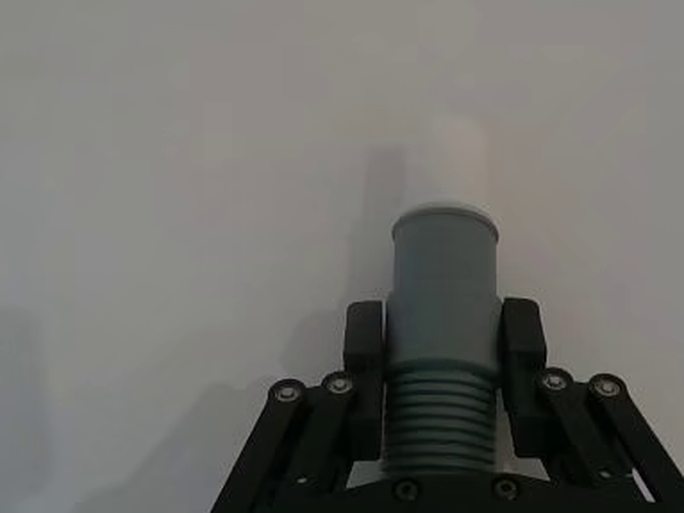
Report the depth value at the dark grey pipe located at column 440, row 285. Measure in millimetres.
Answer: 161 mm or so.
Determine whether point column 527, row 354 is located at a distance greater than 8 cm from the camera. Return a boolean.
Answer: True
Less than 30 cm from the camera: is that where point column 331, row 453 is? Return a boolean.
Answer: True
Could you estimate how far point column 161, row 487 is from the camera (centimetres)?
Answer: Point column 161, row 487 sits about 17.8 cm away.
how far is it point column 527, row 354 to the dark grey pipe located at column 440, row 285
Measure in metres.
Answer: Approximately 0.025 m.
